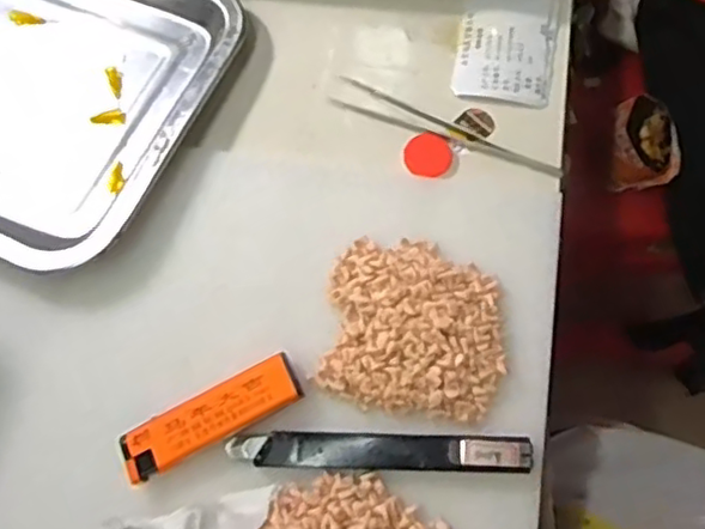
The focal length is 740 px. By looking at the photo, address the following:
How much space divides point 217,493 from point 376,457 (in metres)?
0.071

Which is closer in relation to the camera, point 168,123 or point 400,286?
point 400,286

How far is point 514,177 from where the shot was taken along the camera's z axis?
0.379 metres

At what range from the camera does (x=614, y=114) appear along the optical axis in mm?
606

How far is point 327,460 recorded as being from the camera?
0.347m

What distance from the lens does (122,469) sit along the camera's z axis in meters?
0.356

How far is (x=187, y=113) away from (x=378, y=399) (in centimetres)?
18.4

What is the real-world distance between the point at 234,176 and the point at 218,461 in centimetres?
13.9

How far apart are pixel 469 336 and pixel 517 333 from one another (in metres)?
0.025

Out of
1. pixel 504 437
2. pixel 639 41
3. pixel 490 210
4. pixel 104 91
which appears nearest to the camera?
pixel 504 437

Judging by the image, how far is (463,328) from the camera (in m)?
0.346

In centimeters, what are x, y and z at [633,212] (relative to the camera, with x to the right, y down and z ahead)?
(24.4, -4.5, 61.3)

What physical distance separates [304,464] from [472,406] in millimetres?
79

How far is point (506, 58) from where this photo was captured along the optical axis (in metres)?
0.394

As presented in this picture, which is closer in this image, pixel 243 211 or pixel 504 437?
pixel 504 437

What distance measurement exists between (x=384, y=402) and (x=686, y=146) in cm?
38.2

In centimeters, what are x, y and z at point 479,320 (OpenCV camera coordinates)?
(6.1, 2.5, 34.8)

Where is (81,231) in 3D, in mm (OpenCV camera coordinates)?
(-133, -19, 385)

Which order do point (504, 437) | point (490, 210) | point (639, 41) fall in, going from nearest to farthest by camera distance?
point (504, 437)
point (490, 210)
point (639, 41)

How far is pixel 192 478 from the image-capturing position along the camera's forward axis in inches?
13.88

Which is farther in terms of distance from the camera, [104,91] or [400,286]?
[104,91]

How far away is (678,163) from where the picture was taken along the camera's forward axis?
1.909 feet

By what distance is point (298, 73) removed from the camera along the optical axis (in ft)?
1.329
